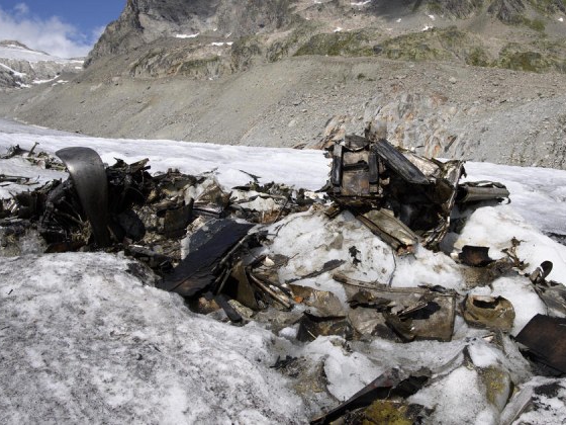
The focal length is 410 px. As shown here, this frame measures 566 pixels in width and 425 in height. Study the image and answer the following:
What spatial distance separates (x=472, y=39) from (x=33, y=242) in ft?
164

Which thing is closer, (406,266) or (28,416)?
(28,416)

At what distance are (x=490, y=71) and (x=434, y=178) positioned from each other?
102 ft

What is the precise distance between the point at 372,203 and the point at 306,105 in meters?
29.3

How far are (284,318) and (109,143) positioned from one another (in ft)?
53.2

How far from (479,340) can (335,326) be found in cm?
147

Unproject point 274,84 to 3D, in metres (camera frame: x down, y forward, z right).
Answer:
(-12.33, 40.11, -0.71)

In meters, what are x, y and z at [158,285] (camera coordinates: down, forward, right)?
(0.84, 4.94, -1.41)

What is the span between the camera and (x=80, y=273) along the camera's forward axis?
4676 millimetres

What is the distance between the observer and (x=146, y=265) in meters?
5.40

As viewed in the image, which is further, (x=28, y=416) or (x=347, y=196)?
(x=347, y=196)

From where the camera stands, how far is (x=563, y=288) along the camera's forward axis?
4798 millimetres

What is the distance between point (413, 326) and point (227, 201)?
4.77m

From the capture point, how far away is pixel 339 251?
562 cm

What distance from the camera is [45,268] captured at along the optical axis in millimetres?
4700

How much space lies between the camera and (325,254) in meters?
5.65

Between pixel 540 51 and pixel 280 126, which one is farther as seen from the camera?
pixel 540 51

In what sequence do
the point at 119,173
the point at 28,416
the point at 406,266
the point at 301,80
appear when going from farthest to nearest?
the point at 301,80 → the point at 119,173 → the point at 406,266 → the point at 28,416

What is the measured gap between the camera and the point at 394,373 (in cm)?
321

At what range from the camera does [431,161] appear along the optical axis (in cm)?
625

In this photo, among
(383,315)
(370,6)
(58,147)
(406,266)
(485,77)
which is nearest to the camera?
(383,315)

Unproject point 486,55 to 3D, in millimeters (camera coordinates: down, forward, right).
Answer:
(-17333, 43253, 22442)

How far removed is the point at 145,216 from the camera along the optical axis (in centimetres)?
737
